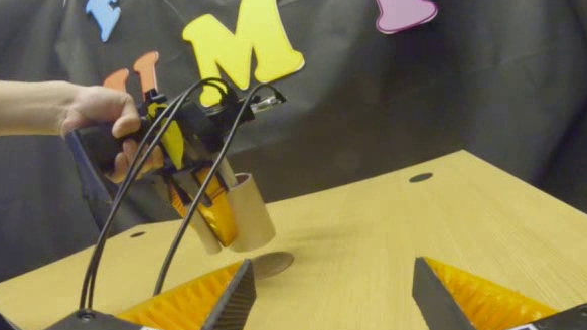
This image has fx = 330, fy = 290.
Query: How far is the spot at pixel (467, 160) to the spot at pixel (369, 324) (meters)? Leave out the unit.
Result: 0.468
Query: How far is the spot at pixel (421, 86) to the spot at pixel (560, 173) (meters)? Leave out the unit.
Result: 0.414
Query: How far is the spot at pixel (496, 324) to the spot at pixel (317, 30) (meters)? Leave out the unit.
Result: 0.763
